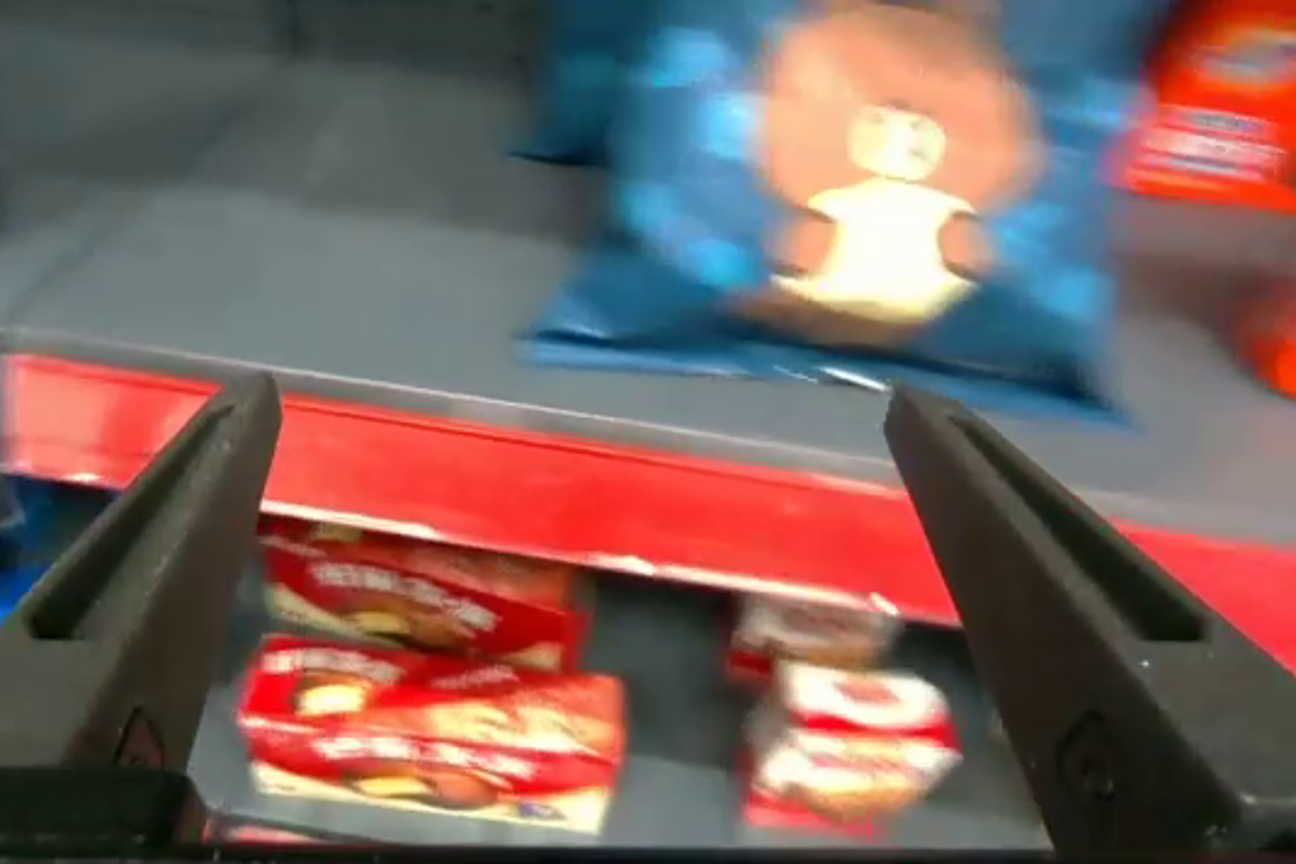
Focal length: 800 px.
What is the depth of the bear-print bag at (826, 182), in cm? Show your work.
Real span ≈ 16.1 cm
Opposite edges: (614, 162), (1104, 210)
Span in the image = √((1104 − 614)² + (210 − 162)²) = 492 px
Distance = focal length × real span / span in the image = 800 × 16.1 / 492 = 26.2 cm
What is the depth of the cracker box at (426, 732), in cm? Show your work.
Real span ≈ 24.4 cm
Opposite edges: (241, 710), (622, 756)
Span in the image = √((622 − 241)² + (756 − 710)²) = 384 px
Distance = focal length × real span / span in the image = 800 × 24.4 / 384 = 50.8 cm
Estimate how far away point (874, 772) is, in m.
0.524
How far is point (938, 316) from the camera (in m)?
0.266
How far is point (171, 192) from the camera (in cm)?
34.5
